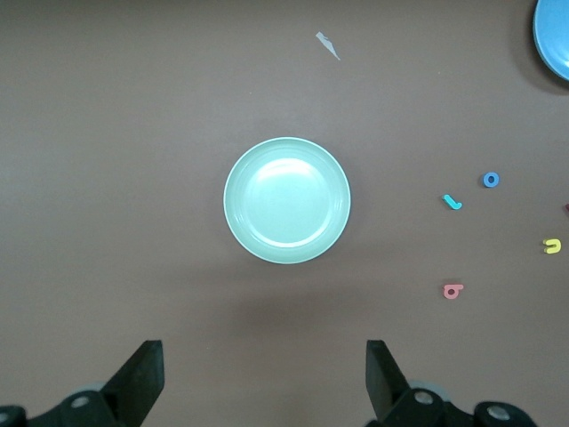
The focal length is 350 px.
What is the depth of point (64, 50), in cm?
53.5
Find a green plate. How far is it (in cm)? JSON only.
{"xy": [287, 189], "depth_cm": 55.4}
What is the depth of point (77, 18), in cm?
53.0
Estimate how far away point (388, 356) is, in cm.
13.1
